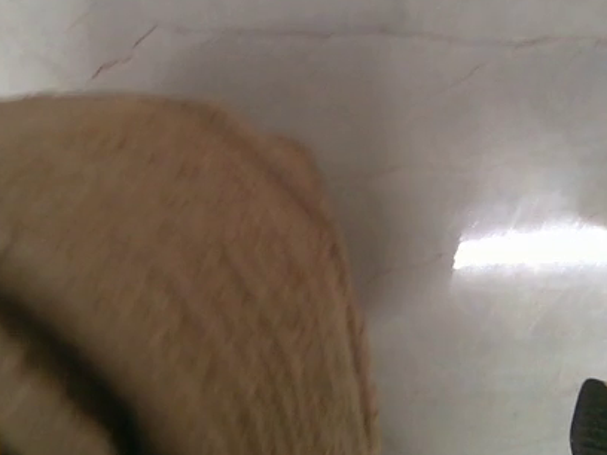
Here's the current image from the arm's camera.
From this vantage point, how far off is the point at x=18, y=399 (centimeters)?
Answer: roughly 5.6 cm
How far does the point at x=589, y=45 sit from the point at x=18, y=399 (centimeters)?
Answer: roughly 10.7 cm
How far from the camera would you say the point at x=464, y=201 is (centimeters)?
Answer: roughly 13.0 cm
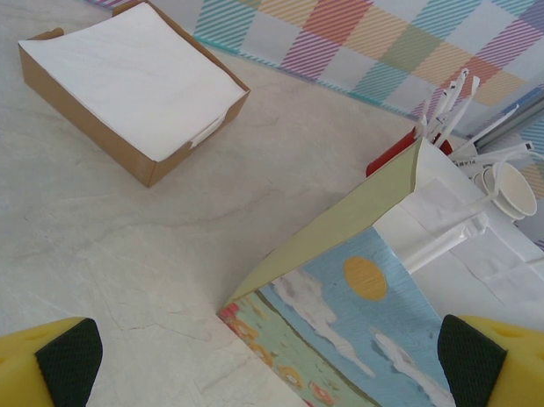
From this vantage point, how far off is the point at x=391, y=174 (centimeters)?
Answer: roughly 26.4 cm
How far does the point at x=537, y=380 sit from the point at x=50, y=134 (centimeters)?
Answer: roughly 48.1 cm
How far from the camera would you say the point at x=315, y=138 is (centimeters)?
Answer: roughly 62.0 cm
